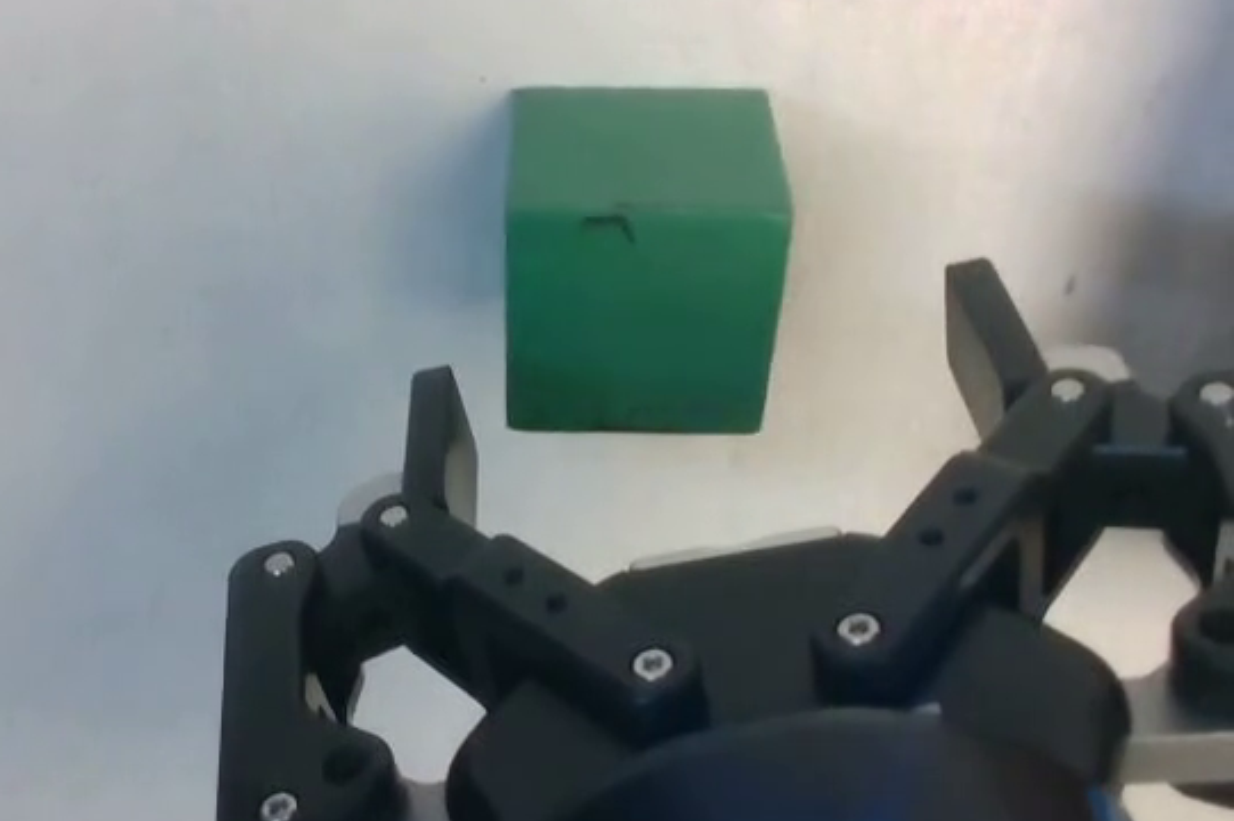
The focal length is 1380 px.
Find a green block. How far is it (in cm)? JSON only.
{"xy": [648, 224], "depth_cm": 24.0}
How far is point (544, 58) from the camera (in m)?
0.270
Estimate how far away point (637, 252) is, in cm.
24.3
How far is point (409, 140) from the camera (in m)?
0.283
